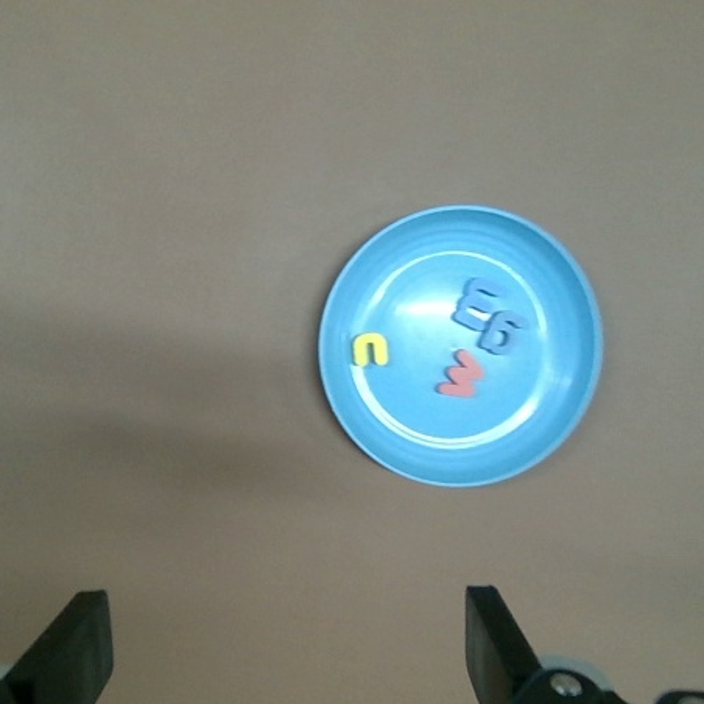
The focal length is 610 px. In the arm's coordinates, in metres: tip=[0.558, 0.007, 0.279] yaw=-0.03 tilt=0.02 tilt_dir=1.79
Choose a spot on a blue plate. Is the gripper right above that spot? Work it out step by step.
Blue plate: at (461, 330)
Spot straight below the gripper: (312, 421)
Offset right in the image ~ 0.108 m
Offset up in the image ~ 0.065 m
Image right, in the arm's axes = (cos(yaw), sin(yaw)) = (cos(-0.03), sin(-0.03)) = (1.000, -0.030)
Image up, in the arm's axes = (-sin(yaw), cos(yaw)) = (0.030, 1.000)
Move = offset right * image right + offset up * image up = 0.108 * (1.000, -0.030) + 0.065 * (0.030, 1.000) = (0.110, 0.062) m
Goal = tip + move = (0.558, 0.007) + (0.110, 0.062) = (0.668, 0.069) m
Distance to move = sqrt(0.110**2 + 0.062**2) = 0.126 m
Lined up (within 0.02 m)? 0.126 >= 0.02, so no
